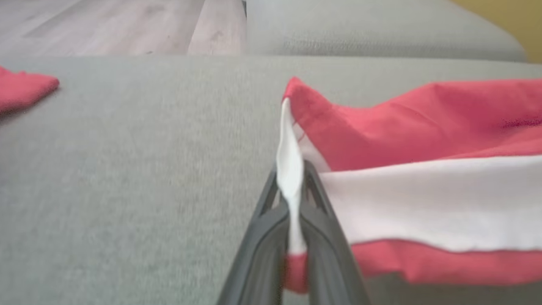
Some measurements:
Q1. The surface at (34, 197) and the surface at (236, 39): which one is nearer to the camera?
A1. the surface at (34, 197)

Q2. The surface at (398, 31) and the surface at (380, 206): which one is nearer to the camera?
A2. the surface at (380, 206)

Q3. The surface at (29, 28) and the surface at (428, 7): which one is nearer to the camera?
A3. the surface at (428, 7)

Q4. How far is the surface at (319, 268) from where the picture was taken, in cm? Roughly is fine.
A4. 7 cm

